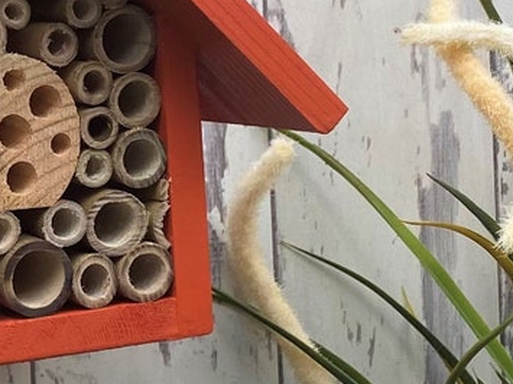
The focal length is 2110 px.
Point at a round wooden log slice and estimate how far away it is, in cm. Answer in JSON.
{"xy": [7, 134], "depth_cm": 62.4}
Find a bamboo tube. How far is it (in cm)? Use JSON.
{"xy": [31, 277], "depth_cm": 63.1}
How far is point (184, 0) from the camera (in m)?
0.620
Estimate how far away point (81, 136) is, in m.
0.628
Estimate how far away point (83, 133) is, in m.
0.627
